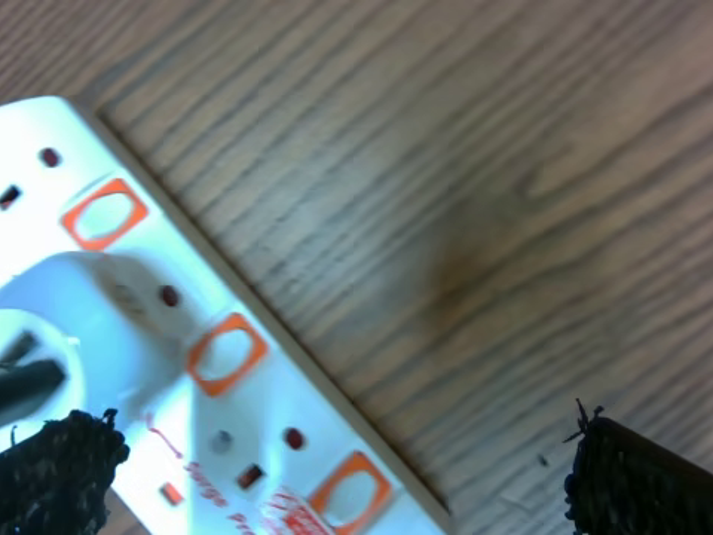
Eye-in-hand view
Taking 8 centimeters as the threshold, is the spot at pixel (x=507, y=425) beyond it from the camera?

Yep

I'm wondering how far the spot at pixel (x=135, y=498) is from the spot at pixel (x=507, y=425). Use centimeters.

~12 centimeters

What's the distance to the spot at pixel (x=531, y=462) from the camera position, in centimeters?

~16 centimeters

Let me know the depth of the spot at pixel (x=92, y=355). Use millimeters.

~107 millimeters

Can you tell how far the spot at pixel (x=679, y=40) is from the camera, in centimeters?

~15 centimeters

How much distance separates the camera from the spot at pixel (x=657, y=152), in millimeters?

~150 millimeters

